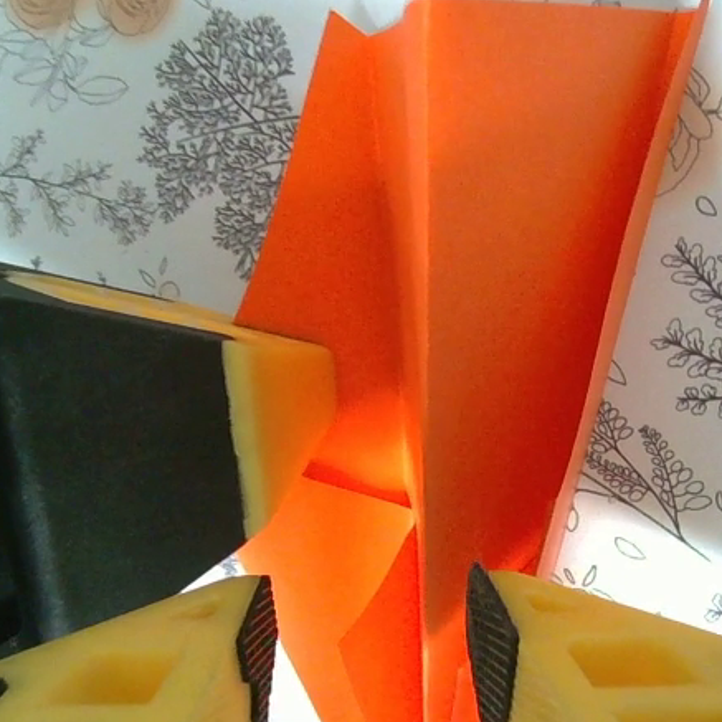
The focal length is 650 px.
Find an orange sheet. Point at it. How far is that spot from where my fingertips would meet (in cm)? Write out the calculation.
Where the fingertips would meet: at (373, 602), depth: about 9.3 cm
Orange sheet: at (461, 217), depth: about 11.0 cm
Forward = object depth - fingertip depth = 11.0 - 9.3 = 1.7 cm
Right of the fingertips: about 1.5 cm
Down from the fingertips: about -5.9 cm
Total distance = sqrt(forward^2 + right^2 + down^2) = sqrt(1.7^2 + 1.5^2 + (-5.9)^2) = 6.3 cm
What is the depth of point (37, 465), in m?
0.089
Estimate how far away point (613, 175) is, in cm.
12.0
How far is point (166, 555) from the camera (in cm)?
10.1
